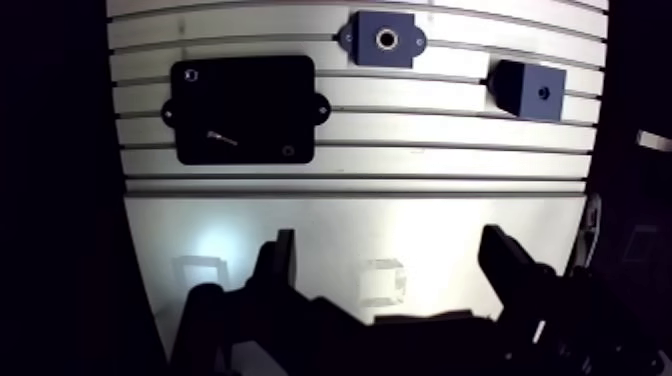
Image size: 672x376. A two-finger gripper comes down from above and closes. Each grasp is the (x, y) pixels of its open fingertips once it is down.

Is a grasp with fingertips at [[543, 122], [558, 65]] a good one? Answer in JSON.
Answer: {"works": true}

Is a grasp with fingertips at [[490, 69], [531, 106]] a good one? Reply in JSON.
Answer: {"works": false, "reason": "finger_hits_object"}

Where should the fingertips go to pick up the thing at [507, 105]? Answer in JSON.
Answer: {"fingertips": [[526, 121], [531, 59]]}

